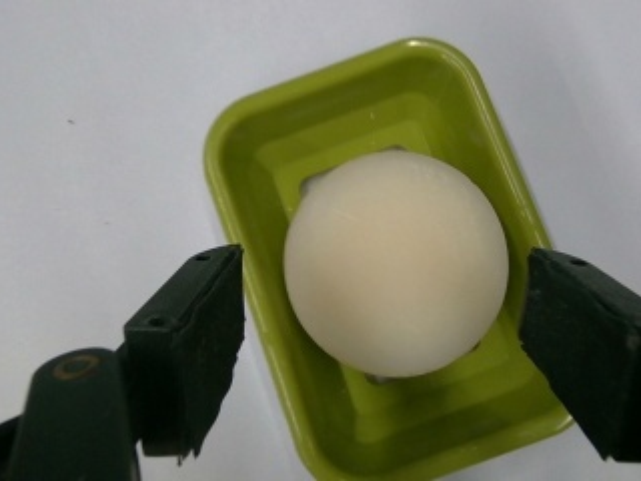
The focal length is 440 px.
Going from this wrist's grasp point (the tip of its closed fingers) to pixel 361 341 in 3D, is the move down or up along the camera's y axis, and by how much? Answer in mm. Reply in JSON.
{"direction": "down", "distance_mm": 22}

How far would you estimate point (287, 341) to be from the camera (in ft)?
0.440

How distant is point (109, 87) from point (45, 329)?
3.99 inches

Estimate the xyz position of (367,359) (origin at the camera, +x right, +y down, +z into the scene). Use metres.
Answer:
(0.014, 0.034, 0.125)

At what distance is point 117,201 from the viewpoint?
17.8 cm

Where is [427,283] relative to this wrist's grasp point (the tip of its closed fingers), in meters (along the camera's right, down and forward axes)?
(0.016, 0.005, 0.007)

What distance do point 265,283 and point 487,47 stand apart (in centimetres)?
12.8

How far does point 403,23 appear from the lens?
174 mm

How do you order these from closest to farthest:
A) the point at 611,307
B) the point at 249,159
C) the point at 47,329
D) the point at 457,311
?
1. the point at 611,307
2. the point at 457,311
3. the point at 249,159
4. the point at 47,329

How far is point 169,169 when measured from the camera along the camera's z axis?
0.177 metres

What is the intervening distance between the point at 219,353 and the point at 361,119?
0.345 ft

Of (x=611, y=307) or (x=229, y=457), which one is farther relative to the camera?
(x=229, y=457)

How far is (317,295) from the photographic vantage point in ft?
0.411

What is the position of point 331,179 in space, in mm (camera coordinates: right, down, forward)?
(3, -18, 129)

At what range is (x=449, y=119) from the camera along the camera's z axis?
14.9 cm

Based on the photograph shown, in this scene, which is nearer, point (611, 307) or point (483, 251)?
point (611, 307)

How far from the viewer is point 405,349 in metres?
0.122

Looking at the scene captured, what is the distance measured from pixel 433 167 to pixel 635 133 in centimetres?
9.8

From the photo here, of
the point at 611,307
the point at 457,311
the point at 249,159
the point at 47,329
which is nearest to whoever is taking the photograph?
the point at 611,307

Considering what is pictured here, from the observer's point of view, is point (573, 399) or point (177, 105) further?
point (177, 105)

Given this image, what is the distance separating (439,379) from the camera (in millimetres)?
154

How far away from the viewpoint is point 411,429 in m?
0.142

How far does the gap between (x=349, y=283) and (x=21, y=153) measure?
154mm

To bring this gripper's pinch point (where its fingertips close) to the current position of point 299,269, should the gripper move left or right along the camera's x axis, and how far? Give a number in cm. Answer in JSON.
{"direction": "left", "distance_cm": 2.0}

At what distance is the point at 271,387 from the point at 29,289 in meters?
0.105

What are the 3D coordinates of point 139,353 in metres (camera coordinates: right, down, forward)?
(-0.026, 0.017, 0.065)

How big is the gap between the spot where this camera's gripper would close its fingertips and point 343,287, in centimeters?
1.5
